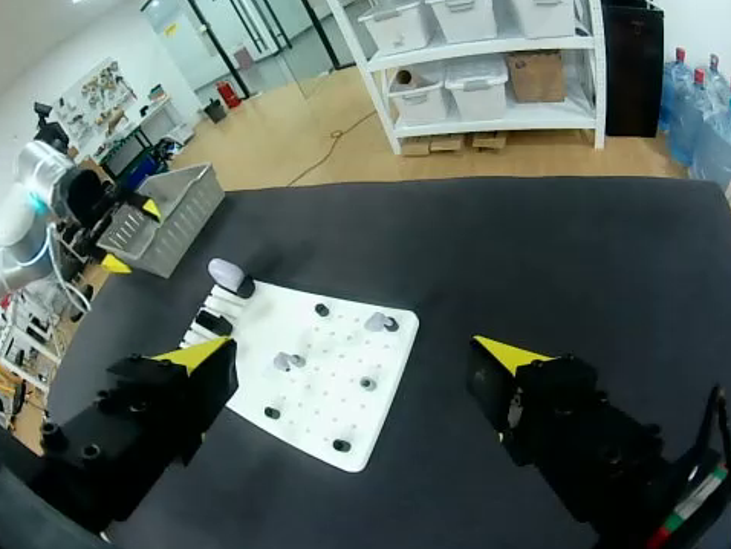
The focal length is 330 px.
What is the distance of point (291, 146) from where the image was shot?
2.359 meters

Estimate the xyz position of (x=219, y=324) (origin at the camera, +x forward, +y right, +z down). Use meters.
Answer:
(0.352, -0.171, 0.064)

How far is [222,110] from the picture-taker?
12.278 ft

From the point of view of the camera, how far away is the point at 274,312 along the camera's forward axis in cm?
36.8

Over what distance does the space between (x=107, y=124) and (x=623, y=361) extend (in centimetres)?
490.1

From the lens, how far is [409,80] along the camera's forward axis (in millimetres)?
1315

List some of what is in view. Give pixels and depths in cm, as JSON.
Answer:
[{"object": "board", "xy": [340, 401], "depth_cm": 27.8}]

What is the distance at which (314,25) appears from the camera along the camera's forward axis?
8.930ft

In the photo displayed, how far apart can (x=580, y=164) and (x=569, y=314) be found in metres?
1.381

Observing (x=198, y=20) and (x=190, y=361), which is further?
(x=198, y=20)

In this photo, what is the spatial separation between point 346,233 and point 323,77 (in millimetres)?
3529

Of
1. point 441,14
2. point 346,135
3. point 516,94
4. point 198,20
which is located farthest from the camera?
point 198,20

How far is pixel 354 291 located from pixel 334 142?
2.015m

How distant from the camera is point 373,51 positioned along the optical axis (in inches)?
59.15

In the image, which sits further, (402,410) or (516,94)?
(516,94)

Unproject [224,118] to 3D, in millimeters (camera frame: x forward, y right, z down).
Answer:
(3742, -1953, -2077)

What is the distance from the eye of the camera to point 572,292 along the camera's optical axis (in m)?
0.255

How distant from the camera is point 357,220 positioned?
0.419 metres
